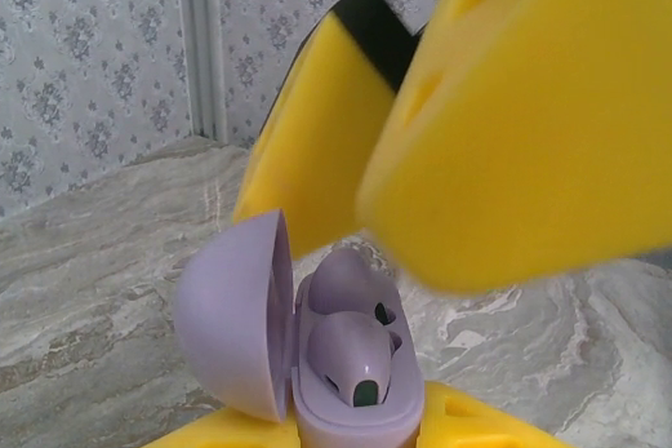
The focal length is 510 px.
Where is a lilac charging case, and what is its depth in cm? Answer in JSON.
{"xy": [357, 446], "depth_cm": 6.6}
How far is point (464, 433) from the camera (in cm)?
6.8
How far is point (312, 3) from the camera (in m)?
0.677
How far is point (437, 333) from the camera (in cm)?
44.8
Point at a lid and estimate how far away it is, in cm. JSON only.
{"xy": [232, 313], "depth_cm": 6.5}
